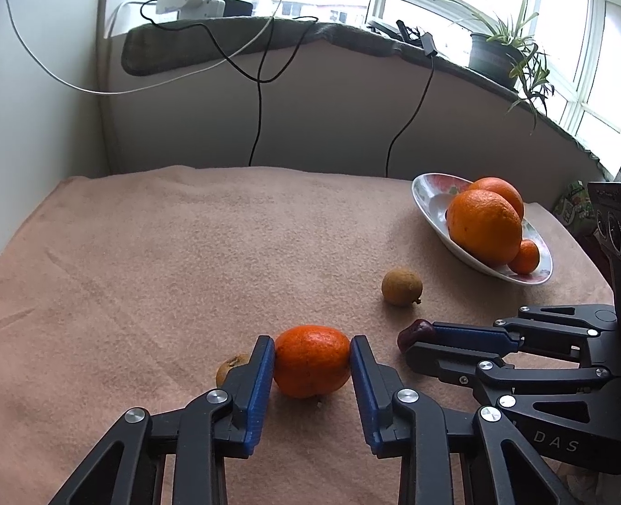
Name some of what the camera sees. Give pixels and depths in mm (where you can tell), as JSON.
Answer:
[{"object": "small brown fruit", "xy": [231, 366]}, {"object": "tangerine", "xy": [311, 361], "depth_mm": 112}, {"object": "pink-covered tabletop", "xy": [181, 251], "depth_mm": 196}]

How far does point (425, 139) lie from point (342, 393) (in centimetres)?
47.4

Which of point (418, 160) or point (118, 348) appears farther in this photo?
point (418, 160)

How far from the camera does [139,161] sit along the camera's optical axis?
1.306 feet

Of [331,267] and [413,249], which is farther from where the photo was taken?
[413,249]

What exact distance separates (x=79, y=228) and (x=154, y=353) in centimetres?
16.6

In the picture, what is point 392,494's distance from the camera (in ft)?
0.300

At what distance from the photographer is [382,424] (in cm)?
6.8

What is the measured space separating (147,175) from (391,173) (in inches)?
15.98

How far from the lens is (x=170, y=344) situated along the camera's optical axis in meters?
0.141

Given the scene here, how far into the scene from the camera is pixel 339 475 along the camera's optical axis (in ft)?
0.327

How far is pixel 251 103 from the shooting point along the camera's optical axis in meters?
0.374

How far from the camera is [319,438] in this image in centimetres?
11.4

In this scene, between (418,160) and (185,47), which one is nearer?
(185,47)

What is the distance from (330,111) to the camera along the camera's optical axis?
402 mm

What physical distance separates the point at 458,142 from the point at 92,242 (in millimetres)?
596

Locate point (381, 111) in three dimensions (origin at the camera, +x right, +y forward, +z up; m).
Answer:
(0.117, 0.414, 0.236)

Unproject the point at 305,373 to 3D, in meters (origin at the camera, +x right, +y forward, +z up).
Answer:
(-0.002, 0.112, -0.051)
